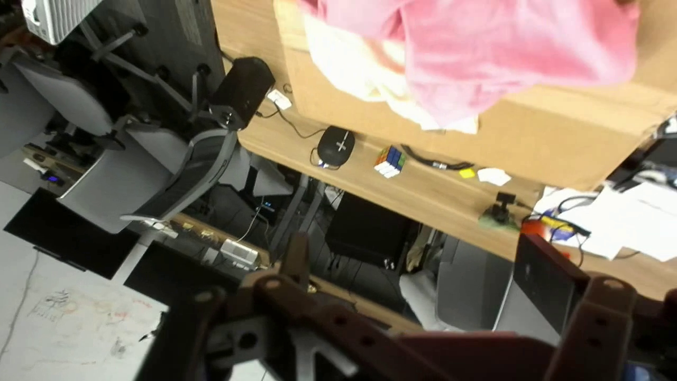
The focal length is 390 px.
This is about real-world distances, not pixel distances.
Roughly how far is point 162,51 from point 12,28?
85.8cm

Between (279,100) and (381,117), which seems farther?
(279,100)

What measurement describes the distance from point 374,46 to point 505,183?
78.2 centimetres

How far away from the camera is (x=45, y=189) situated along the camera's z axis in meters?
2.971

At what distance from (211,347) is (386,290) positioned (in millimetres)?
3279

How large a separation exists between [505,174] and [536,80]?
2.329 feet

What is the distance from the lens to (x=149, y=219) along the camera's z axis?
1744 millimetres

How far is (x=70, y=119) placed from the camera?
2.288 metres

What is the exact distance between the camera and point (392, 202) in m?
1.372

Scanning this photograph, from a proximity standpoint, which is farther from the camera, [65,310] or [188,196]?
[65,310]

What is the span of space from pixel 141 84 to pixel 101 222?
1062 mm

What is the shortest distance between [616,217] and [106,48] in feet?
8.947

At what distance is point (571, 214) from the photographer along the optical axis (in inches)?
39.69

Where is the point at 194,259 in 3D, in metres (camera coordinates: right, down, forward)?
(-1.146, 0.523, 3.063)

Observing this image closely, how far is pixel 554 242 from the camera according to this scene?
1.166 metres

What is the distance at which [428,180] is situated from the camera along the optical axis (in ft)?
3.861

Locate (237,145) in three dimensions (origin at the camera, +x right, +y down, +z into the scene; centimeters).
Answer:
(-52.1, -24.1, 196.3)

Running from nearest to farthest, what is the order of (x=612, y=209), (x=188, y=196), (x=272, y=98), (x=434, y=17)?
(x=434, y=17), (x=612, y=209), (x=272, y=98), (x=188, y=196)

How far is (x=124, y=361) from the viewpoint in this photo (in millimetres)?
2881

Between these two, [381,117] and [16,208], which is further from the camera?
[16,208]

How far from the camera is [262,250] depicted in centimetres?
275.8

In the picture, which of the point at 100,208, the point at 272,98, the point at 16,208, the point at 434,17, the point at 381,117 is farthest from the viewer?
the point at 16,208

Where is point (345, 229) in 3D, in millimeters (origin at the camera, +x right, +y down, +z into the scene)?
(33, 246, 2563)
